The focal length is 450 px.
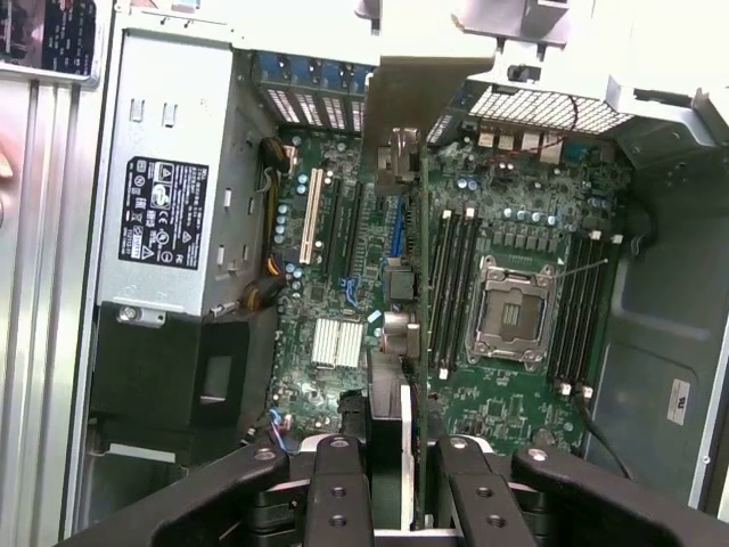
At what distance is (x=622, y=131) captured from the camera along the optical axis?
34.4 centimetres

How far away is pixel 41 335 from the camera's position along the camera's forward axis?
0.448m

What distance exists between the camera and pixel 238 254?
345 mm

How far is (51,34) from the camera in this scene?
1.376 feet

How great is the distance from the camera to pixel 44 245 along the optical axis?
1.457 feet

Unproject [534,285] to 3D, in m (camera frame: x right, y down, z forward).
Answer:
(0.160, 0.006, 0.417)

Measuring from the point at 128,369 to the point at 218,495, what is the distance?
226mm

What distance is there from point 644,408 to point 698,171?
0.184 metres

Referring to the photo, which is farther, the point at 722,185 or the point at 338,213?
the point at 338,213

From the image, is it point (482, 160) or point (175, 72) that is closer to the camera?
point (175, 72)

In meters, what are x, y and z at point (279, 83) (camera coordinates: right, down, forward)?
(-0.057, -0.133, 0.305)

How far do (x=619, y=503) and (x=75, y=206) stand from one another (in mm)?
502

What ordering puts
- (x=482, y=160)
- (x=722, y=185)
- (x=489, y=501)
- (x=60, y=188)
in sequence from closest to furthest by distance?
(x=489, y=501)
(x=722, y=185)
(x=482, y=160)
(x=60, y=188)

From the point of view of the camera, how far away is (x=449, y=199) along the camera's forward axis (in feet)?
1.353

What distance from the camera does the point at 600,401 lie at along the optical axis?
1.359 feet

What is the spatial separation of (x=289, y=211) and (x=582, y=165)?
27.4cm

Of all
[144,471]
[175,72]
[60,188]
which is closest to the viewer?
[175,72]

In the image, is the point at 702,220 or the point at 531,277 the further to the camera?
the point at 531,277

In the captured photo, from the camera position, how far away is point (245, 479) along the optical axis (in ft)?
0.307

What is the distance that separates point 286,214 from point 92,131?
0.702ft

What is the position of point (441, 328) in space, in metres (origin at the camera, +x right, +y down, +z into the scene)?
(0.073, 0.046, 0.420)

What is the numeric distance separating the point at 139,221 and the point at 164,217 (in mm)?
16

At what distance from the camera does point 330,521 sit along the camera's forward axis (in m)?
0.077
